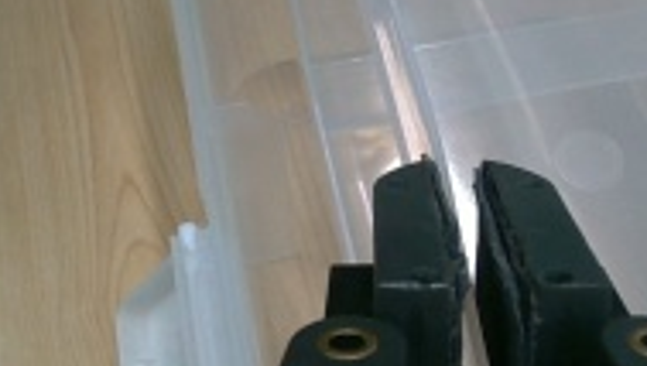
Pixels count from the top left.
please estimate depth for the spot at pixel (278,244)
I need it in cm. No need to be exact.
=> 30 cm
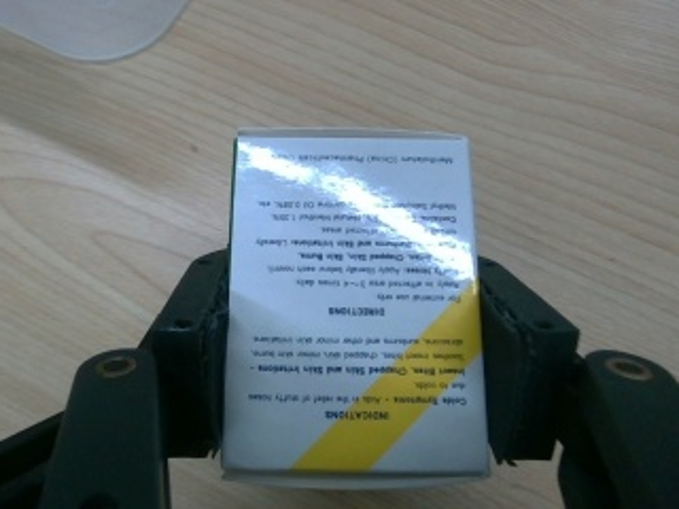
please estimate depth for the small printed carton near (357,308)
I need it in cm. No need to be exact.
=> 8 cm
